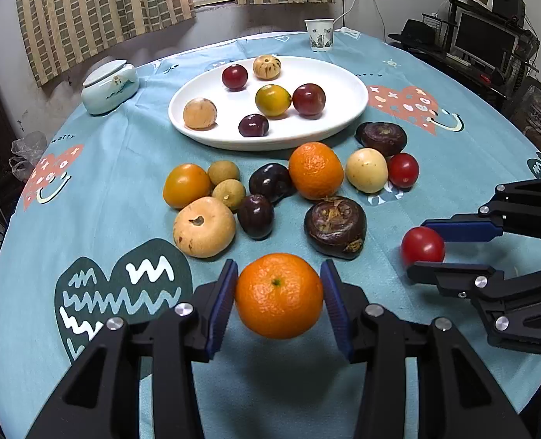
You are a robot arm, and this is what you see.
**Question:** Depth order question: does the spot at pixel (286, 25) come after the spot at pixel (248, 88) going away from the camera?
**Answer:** Yes.

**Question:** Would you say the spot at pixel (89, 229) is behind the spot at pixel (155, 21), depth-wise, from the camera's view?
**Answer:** No.

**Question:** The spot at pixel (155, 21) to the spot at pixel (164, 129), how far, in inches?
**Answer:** 34.4

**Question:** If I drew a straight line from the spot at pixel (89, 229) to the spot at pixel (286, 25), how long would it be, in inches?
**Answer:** 48.4

